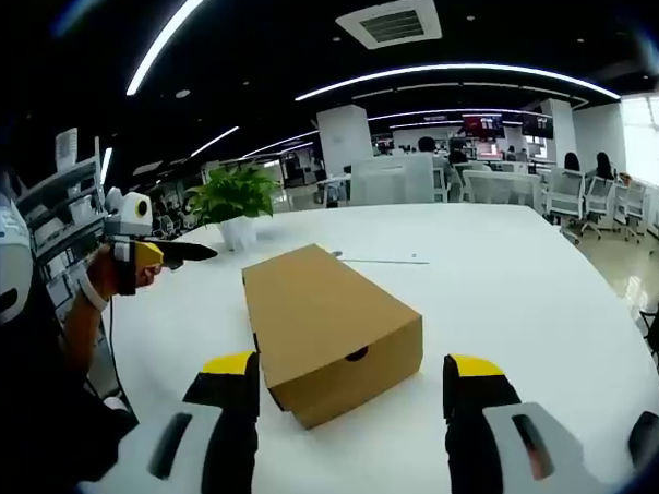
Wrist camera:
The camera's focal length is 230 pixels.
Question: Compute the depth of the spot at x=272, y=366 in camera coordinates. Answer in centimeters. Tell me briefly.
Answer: Close to 17.2 cm.

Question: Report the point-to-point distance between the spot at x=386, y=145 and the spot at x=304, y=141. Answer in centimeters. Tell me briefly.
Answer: Estimated: 204.3 cm.

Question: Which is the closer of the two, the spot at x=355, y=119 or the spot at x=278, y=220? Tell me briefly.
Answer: The spot at x=278, y=220 is nearer.

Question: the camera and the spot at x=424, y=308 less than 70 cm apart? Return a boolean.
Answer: True

